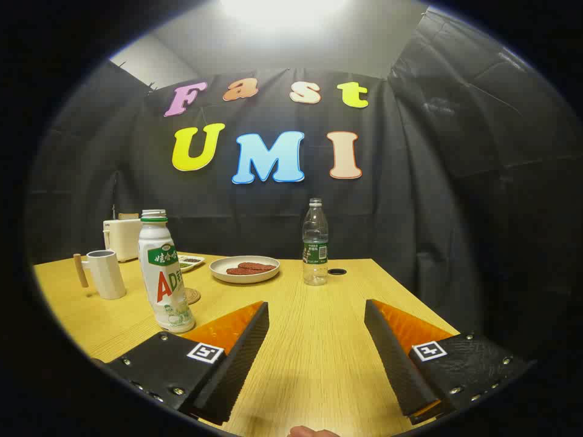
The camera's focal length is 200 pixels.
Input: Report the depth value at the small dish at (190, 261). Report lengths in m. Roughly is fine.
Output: approx. 0.57 m
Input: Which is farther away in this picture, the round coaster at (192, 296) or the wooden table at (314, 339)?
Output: the round coaster
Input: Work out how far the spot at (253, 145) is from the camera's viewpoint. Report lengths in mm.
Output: approx. 889 mm
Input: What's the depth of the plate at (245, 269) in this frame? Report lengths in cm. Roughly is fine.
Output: approx. 51 cm
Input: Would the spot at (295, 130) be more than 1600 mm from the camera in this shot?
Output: no
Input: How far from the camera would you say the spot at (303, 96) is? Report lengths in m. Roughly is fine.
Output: approx. 0.89 m
